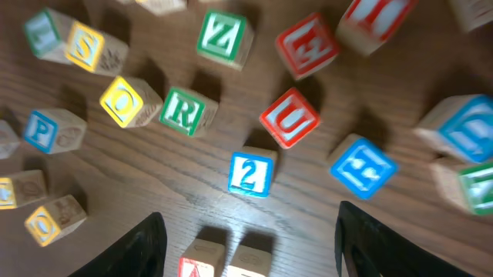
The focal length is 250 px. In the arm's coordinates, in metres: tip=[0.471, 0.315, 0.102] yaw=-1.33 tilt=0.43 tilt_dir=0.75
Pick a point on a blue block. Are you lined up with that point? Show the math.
Blue block: at (252, 166)
Going straight down, the gripper lands at: (269, 181)
Error right in the image: about -0.012 m
Error up in the image: about 0.010 m
Image right, in the arm's axes = (cos(yaw), sin(yaw)) = (cos(-1.33), sin(-1.33)) = (0.238, -0.971)
Image up, in the arm's axes = (-sin(yaw), cos(yaw)) = (0.971, 0.238)
Move = error right * image right + error up * image up = -0.012 * (0.238, -0.971) + 0.010 * (0.971, 0.238) = (0.007, 0.014) m
Target = tip + move = (0.471, 0.315) + (0.007, 0.014) = (0.478, 0.329) m
Distance to move = sqrt(0.007^2 + 0.014^2) = 0.016 m
Lined up (within 0.02 m)? 0.016 < 0.02, so yes
